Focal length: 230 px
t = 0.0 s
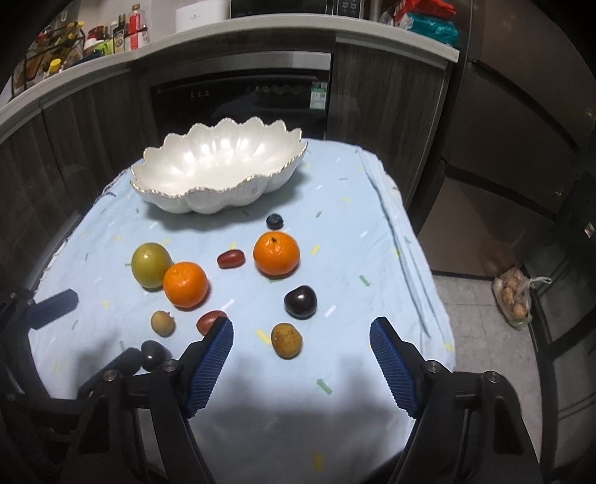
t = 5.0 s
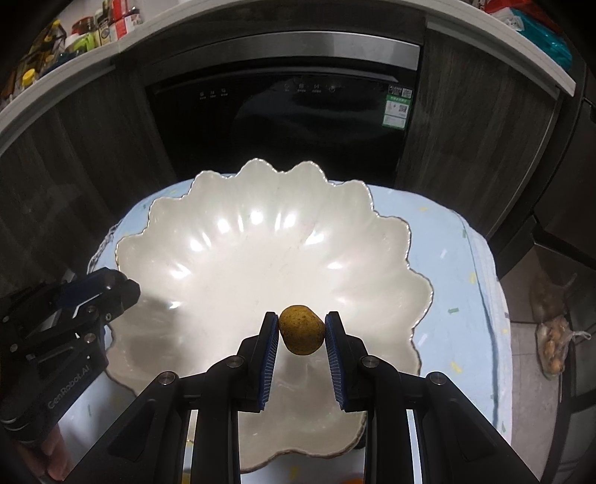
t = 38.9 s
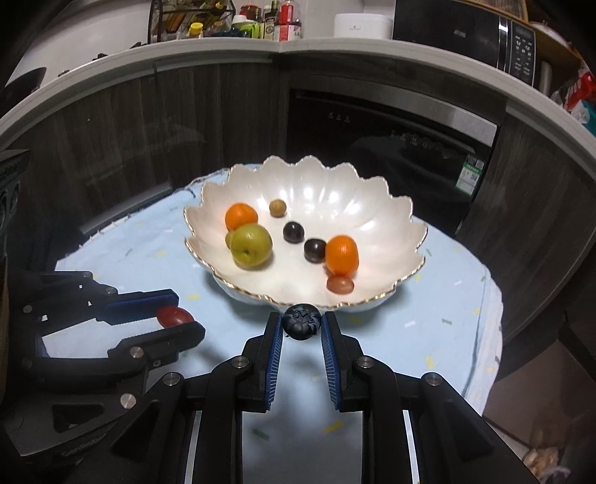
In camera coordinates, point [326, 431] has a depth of 14 cm.
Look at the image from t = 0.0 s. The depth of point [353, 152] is 43 cm.
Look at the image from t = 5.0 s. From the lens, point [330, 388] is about 16 cm away.
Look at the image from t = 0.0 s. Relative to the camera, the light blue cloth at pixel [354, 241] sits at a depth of 27 cm.
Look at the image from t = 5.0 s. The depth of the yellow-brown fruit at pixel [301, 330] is 11 cm.
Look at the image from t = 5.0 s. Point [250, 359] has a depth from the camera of 8 cm.
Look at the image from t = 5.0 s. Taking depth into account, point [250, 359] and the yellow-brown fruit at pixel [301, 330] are 3 cm apart.
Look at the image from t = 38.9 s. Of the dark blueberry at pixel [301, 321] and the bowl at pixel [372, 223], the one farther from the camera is the bowl.
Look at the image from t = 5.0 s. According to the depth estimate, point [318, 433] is 11 cm from the camera.
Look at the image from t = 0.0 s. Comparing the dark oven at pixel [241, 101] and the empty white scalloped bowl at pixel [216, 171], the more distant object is the dark oven.
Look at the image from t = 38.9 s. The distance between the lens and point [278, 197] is 36 cm.
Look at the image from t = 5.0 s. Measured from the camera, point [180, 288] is 22 cm away.
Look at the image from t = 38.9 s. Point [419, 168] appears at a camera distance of 45 cm.
